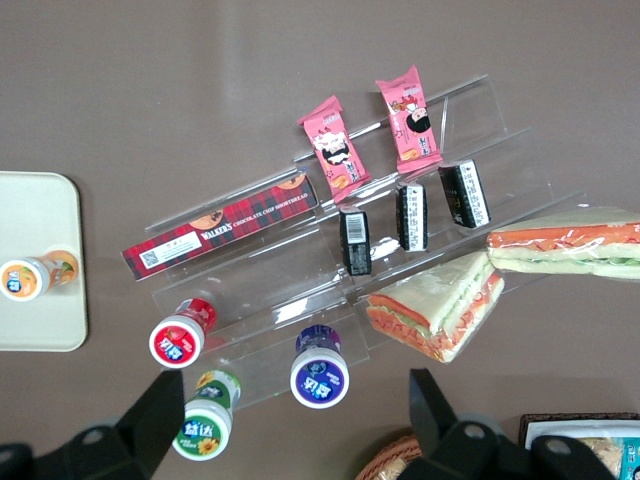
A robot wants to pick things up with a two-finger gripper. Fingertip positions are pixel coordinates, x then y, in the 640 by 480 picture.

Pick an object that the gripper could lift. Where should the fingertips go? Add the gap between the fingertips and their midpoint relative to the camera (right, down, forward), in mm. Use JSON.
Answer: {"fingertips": [[157, 312], [211, 353]], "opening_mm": 77, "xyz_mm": [-160, 106, 439]}

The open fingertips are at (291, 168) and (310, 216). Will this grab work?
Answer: No

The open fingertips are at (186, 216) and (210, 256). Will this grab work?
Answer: Yes

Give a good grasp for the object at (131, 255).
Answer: [[214, 202], [235, 248]]

